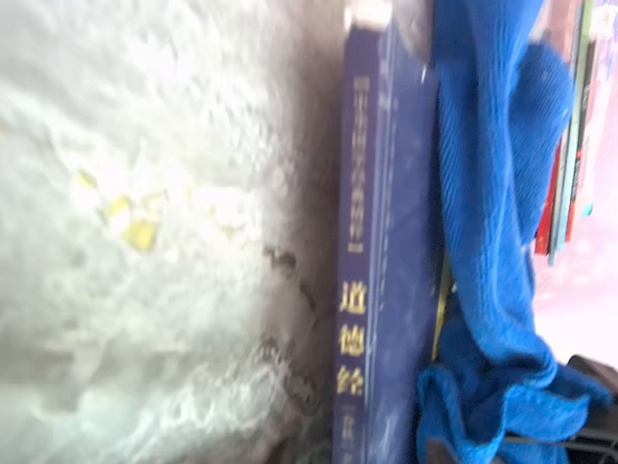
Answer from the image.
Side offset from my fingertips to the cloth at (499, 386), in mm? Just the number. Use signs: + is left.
-52
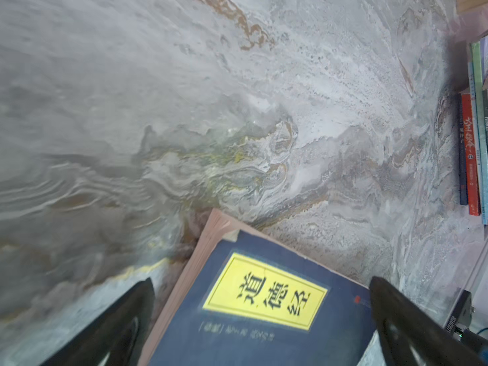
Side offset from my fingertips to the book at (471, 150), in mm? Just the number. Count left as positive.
-336
